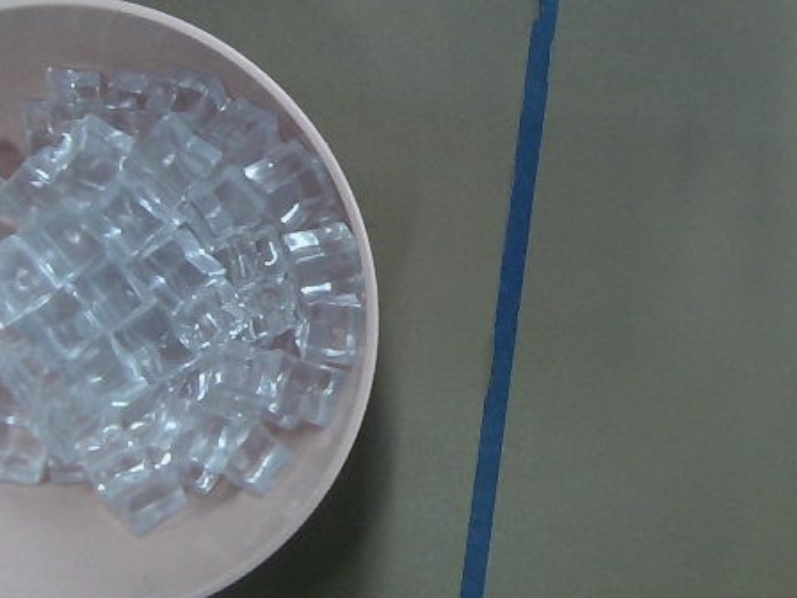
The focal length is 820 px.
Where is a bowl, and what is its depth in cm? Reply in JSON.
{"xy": [40, 554], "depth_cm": 29.9}
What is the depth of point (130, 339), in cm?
29.9
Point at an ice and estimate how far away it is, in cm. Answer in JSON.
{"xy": [11, 452], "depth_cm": 31.8}
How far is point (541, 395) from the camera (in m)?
0.357
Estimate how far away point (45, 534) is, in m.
0.308
